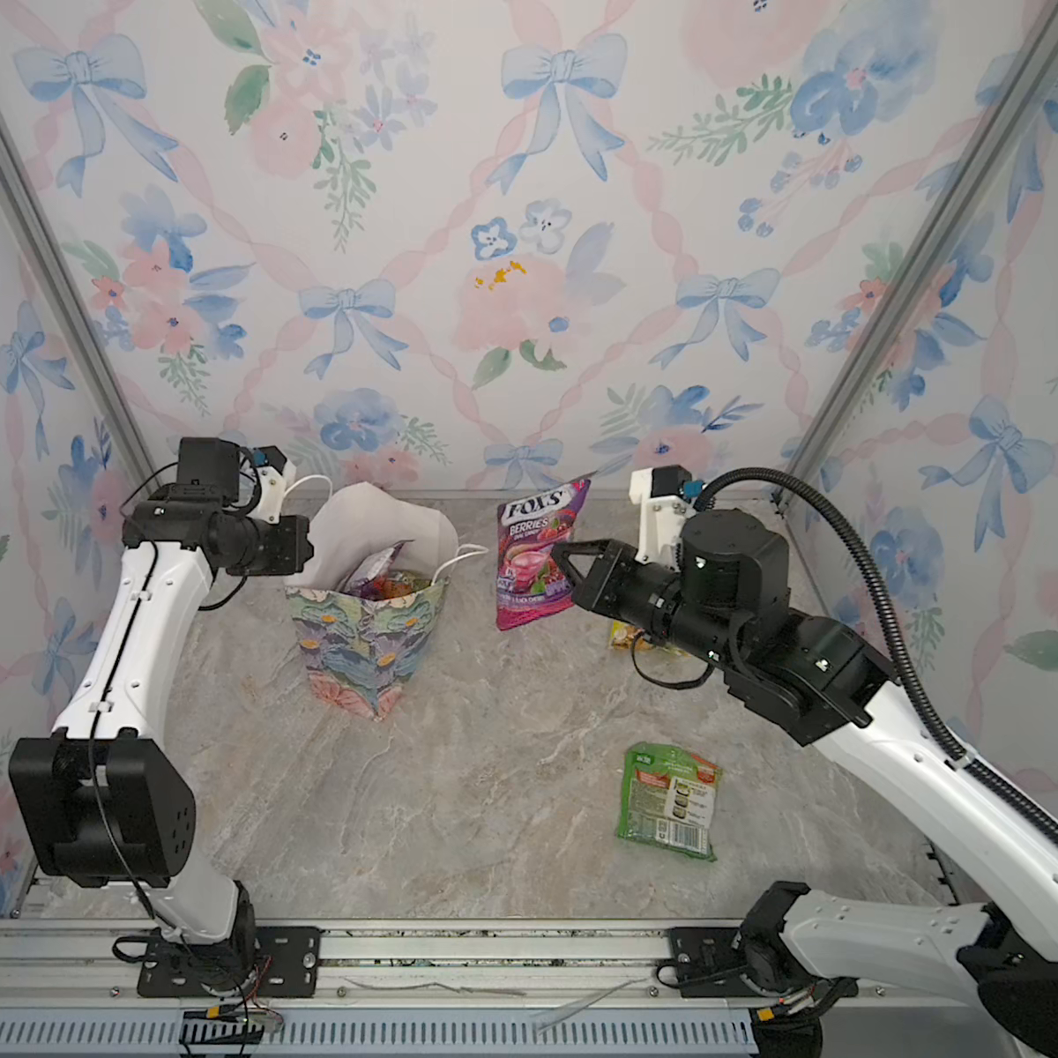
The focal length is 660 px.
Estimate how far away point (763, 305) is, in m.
0.98
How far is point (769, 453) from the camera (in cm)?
120.3
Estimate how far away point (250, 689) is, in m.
0.98
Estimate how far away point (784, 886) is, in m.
0.69
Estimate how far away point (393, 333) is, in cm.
102.2
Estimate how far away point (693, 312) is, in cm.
99.6
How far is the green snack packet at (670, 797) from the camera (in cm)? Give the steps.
Actual size: about 14.1 cm
Opposite edges: (666, 850), (675, 744)
Size in pixels = sqrt((675 - 666)^2 + (850 - 744)^2) = 106 px
Distance = focal length * actual size / size in pixels = 660 * 14.1 / 106 = 87.8 cm
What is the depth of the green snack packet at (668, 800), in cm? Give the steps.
Actual size: about 12.7 cm
Opposite edges: (620, 796), (717, 804)
Size in pixels = sqrt((717 - 620)^2 + (804 - 796)^2) = 97 px
Distance = focal length * actual size / size in pixels = 660 * 12.7 / 97 = 86.4 cm
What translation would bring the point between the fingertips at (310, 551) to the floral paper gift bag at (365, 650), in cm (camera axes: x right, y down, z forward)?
7.1, 12.4, -1.2
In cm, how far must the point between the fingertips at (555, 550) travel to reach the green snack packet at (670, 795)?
42.8
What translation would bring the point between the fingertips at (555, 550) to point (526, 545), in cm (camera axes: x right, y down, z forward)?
-2.4, -0.6, 3.7
